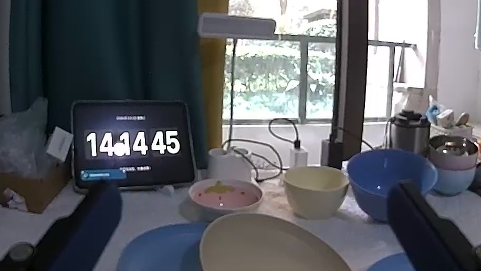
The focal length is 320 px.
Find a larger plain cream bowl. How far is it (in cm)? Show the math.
Position in the image: (315, 192)
Edges: (285, 192), (346, 192)
Span in pixels = 346 - 285 = 61 px
Real span ~ 10.2 cm
Depth = focal length * real span / span in pixels = 320 * 10.2 / 61 = 53.5 cm
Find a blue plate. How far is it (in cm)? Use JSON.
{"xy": [158, 270], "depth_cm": 35.0}
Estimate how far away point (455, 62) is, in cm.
230.8
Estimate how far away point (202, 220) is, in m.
0.46
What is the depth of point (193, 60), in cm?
64.5
